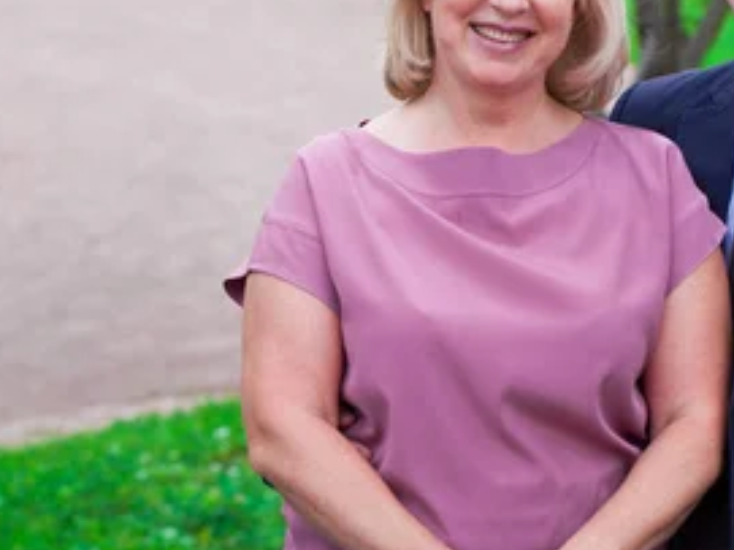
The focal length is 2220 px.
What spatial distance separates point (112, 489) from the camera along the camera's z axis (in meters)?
7.20

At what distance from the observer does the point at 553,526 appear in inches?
112

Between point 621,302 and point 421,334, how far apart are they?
0.88 feet

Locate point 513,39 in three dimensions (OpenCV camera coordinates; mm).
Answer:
(194, -313, 2941)

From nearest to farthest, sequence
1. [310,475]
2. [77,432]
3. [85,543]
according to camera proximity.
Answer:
1. [310,475]
2. [85,543]
3. [77,432]

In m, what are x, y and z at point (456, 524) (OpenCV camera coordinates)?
(0.11, 0.32, 2.84)

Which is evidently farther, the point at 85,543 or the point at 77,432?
the point at 77,432

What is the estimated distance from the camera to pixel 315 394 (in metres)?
2.85

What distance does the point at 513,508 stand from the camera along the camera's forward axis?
284 centimetres

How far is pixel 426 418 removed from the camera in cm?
282

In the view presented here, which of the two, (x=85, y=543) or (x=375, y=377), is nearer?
(x=375, y=377)

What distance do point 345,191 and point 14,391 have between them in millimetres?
5920

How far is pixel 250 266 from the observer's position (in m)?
2.89

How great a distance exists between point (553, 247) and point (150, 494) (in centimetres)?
440

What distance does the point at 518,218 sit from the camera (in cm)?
290

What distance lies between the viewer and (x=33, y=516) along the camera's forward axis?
22.7 ft

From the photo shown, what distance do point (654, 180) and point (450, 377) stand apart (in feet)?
1.38

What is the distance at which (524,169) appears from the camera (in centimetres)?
297

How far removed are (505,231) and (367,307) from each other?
0.72 feet

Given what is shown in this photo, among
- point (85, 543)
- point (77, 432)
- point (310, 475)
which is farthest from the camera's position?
point (77, 432)

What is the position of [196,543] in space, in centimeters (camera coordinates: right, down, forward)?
(-50, 80, 669)

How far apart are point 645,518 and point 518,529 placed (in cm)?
16

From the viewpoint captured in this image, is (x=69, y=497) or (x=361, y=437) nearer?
(x=361, y=437)
